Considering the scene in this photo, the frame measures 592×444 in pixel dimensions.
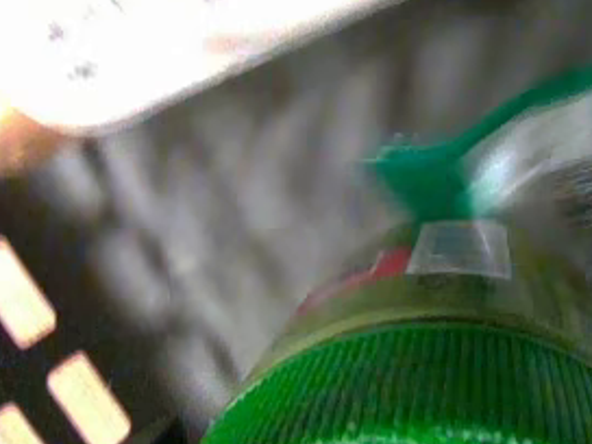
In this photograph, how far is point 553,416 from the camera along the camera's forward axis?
66 mm

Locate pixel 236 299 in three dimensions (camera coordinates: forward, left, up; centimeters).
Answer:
(20.1, 1.5, -2.1)

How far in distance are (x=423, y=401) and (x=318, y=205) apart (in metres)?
0.12

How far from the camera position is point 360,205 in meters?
0.18

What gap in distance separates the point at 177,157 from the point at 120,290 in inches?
1.67

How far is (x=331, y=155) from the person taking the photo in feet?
0.59

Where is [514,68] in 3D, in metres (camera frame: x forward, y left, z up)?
(0.156, -0.050, 0.035)

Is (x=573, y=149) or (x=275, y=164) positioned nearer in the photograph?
(x=573, y=149)

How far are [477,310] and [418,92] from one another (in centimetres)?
9.4

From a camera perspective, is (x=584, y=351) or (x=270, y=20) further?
(x=270, y=20)

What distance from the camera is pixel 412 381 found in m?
0.07

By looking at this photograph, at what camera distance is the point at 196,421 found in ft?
0.70

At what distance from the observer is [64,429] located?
0.19 m

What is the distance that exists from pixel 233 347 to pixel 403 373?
0.14 m

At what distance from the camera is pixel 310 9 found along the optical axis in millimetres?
139

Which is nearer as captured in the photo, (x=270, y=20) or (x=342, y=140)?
(x=270, y=20)

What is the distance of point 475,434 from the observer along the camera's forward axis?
6.3 centimetres
